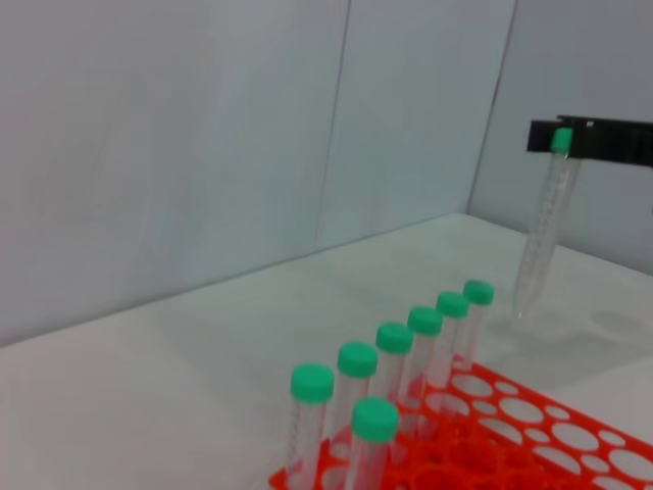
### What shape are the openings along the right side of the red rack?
Round holes

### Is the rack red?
Yes, the rack is red.

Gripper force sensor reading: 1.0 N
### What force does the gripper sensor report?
1.0 N

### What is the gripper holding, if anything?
It is holding a clear tube with a green cap.

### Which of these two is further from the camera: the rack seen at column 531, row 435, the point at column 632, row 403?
the point at column 632, row 403

